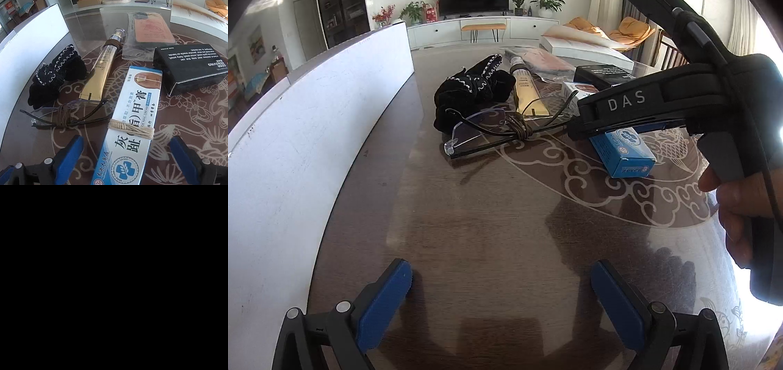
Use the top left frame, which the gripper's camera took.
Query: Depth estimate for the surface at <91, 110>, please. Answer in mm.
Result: The surface at <91, 110> sits about 146 millimeters away.
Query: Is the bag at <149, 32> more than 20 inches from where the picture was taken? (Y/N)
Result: N
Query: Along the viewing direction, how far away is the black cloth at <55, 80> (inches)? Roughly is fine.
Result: Somewhere near 6 inches.
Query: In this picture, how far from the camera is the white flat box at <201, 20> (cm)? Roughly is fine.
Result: Somewhere near 20 centimeters.
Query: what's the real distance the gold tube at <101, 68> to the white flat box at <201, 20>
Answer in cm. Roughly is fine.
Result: Around 29 centimeters, point to point.
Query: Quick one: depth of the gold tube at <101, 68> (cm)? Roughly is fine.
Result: It's about 16 centimeters away.
